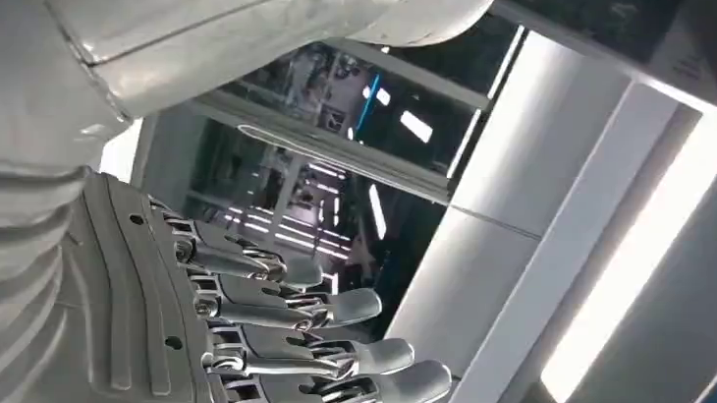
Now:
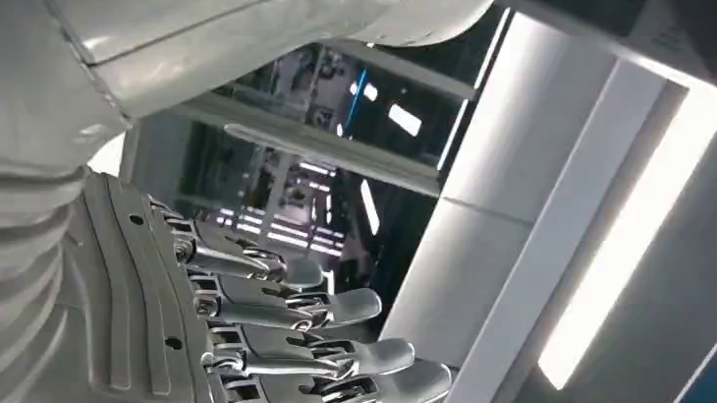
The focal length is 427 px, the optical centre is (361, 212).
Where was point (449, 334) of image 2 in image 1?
[451, 343]
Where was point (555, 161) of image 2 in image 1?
[566, 175]
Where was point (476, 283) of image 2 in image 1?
[481, 293]
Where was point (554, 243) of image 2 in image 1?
[561, 257]
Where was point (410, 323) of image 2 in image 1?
[412, 332]
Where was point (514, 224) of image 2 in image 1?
[522, 236]
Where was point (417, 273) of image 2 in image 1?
[423, 281]
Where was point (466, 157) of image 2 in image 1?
[476, 167]
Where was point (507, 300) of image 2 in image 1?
[511, 312]
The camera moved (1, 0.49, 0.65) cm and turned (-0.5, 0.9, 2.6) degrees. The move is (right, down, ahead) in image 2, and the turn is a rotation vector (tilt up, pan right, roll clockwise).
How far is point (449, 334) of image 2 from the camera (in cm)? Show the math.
Match in image 1: (451, 343)
Lens distortion: small
Corrected for the turn = (451, 343) rotated by (0.5, -0.9, -2.6) degrees = (450, 334)
Disparity in x = 450 - 449 = 1 px, too small to triangulate
Depth ~ 298.1 cm
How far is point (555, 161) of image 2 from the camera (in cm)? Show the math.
Match in image 1: (566, 175)
Lens distortion: small
Corrected for the turn = (566, 175) rotated by (0.5, -0.9, -2.6) degrees = (556, 162)
Disparity in x = 556 - 555 = 1 px, too small to triangulate
Depth ~ 273.0 cm
